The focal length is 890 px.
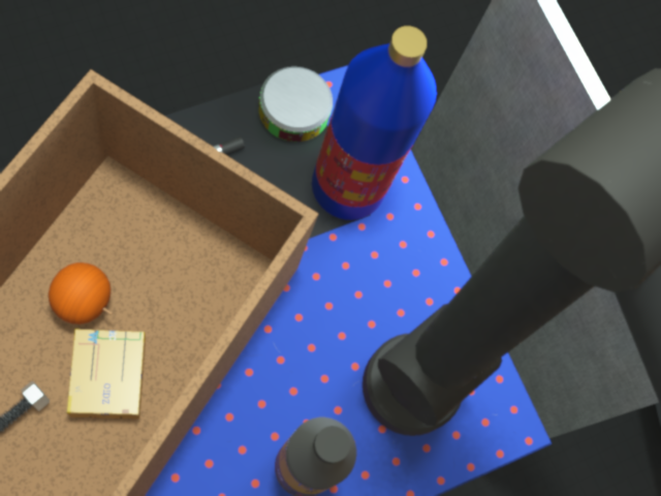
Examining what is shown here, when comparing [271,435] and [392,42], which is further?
[271,435]

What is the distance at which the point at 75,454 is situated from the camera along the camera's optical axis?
0.902 m

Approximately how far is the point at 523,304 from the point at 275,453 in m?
0.435

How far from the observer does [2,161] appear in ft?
6.181

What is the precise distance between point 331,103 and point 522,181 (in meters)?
0.597

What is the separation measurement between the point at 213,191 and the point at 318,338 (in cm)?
20.0

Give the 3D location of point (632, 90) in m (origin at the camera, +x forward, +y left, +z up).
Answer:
(0.461, -0.156, 0.081)

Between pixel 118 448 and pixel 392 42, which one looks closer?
pixel 392 42

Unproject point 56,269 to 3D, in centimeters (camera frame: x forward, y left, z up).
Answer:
(96.1, 29.5, -2.3)

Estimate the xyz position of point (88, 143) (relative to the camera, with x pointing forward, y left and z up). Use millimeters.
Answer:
(934, 253, 110)

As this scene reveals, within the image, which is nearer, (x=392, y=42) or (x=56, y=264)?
(x=392, y=42)

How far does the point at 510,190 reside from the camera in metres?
1.246

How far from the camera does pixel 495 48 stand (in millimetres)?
1154

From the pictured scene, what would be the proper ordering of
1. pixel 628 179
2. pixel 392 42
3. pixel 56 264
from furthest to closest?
pixel 56 264 > pixel 392 42 > pixel 628 179

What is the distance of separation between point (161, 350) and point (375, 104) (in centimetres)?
35.6

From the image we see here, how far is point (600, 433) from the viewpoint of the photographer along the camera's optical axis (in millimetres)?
1883

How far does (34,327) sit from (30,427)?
0.104m

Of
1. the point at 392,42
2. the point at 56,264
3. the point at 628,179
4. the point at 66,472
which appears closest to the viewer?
the point at 628,179

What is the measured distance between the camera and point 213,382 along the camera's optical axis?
2.847 ft

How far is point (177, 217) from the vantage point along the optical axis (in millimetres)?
1000

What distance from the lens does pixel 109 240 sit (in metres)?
0.980

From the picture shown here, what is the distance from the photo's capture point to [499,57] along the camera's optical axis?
115.2 cm

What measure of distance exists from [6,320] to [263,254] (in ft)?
0.921
